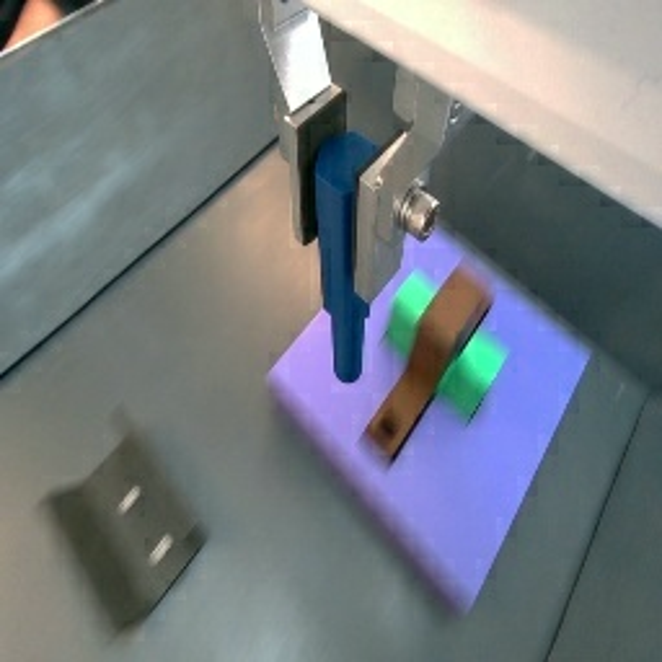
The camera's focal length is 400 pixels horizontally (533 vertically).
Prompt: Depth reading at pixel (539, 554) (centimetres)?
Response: approximately 38.2 centimeters

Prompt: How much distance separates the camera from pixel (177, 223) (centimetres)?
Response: approximately 53.8 centimeters

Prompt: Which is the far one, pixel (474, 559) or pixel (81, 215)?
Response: pixel (81, 215)

